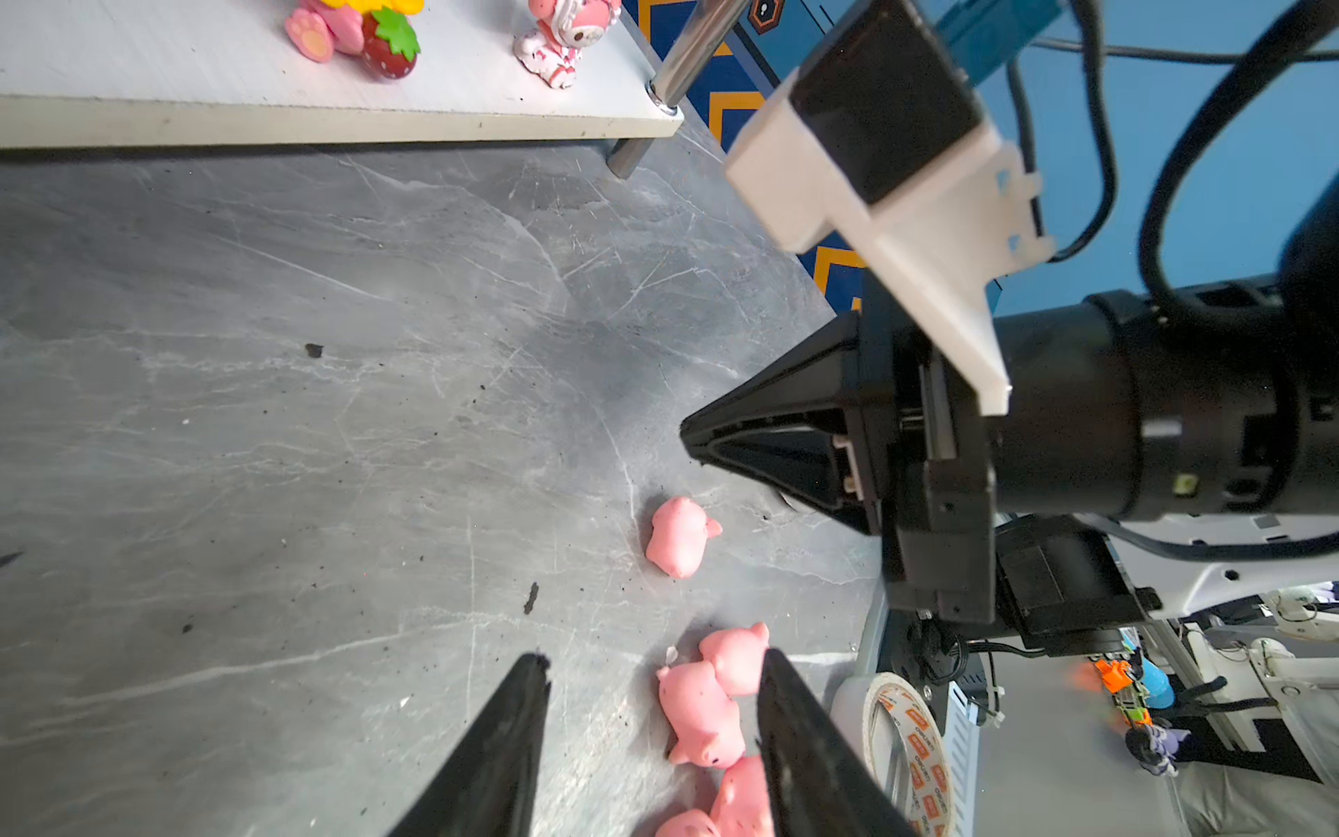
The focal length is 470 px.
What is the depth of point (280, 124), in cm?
17.2
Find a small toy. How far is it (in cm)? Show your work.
Pixel: (681, 524)
Edges: (658, 565), (701, 507)
Apparent size = sqrt((701 - 658)^2 + (565 - 507)^2) = 72 px
Actual size ≈ 3.9 cm
Depth = focal length * actual size / apparent size = 470 * 3.9 / 72 = 25.5 cm
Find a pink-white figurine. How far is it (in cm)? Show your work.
Pixel: (699, 710)
Edges: (670, 721), (739, 710)
Apparent size = sqrt((739 - 670)^2 + (721 - 710)^2) = 70 px
Actual size ≈ 3.3 cm
Depth = focal length * actual size / apparent size = 470 * 3.3 / 70 = 22.2 cm
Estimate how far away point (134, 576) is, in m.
0.15
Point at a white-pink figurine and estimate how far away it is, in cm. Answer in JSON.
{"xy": [741, 812], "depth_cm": 20.6}
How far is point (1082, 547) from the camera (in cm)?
31.8
